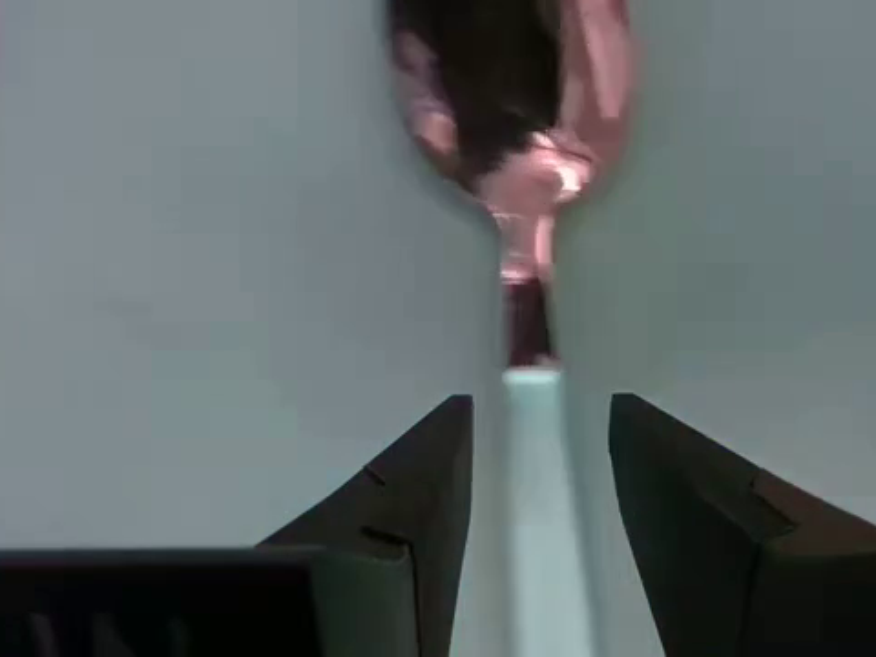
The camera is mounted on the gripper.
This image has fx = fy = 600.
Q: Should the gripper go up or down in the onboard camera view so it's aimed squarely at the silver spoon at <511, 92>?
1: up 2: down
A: 1
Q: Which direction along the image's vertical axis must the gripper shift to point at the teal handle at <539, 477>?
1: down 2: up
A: 1
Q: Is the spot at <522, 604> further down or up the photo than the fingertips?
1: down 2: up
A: 1
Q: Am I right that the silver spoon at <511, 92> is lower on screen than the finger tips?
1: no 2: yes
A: 1
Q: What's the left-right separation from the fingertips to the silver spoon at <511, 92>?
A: 0.8 cm to the left
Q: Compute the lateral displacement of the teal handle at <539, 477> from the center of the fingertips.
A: 0.2 cm to the left
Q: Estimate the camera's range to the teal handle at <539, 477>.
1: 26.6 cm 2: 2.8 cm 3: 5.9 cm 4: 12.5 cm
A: 4
